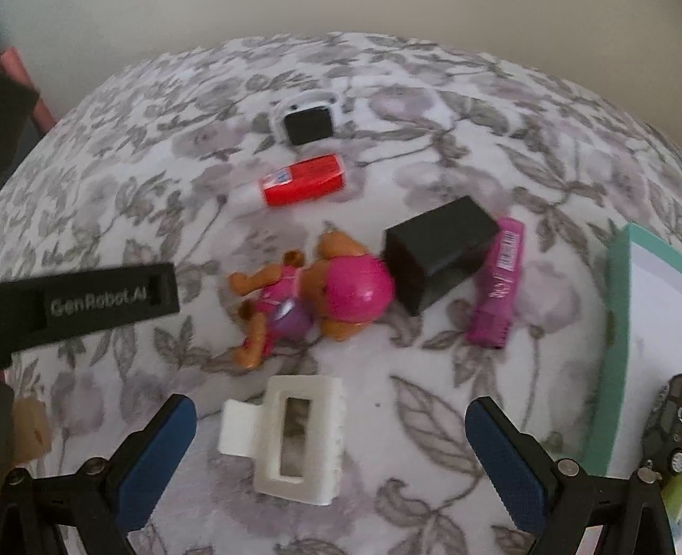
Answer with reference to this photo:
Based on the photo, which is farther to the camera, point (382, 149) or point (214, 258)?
point (382, 149)

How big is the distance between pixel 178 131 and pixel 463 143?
27.5 cm

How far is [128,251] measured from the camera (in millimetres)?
208

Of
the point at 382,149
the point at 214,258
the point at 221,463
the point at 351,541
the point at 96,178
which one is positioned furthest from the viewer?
the point at 96,178

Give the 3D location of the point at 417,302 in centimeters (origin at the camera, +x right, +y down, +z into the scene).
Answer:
(3.6, 1.1, 14.8)

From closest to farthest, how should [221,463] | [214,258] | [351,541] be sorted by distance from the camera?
[351,541] < [221,463] < [214,258]

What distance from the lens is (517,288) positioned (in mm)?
157

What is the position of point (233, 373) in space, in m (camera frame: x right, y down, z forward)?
(-0.055, 0.049, 0.156)

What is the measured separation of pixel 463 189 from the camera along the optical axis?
0.201 metres

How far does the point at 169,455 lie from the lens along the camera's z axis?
0.253 ft

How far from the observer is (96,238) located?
222mm

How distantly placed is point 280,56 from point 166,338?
37.5 centimetres

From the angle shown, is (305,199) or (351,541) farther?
(305,199)

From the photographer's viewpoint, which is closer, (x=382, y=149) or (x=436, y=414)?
(x=436, y=414)

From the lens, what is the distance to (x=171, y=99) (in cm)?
33.9

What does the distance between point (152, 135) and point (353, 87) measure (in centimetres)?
22.4

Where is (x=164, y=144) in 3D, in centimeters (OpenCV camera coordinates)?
(-16.4, -12.9, 25.9)

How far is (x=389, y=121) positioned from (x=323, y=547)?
28.7cm

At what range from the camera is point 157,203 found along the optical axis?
0.751 feet

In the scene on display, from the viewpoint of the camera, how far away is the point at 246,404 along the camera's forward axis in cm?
13.4

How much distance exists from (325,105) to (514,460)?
23.7 cm

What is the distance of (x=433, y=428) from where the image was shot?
0.134 metres
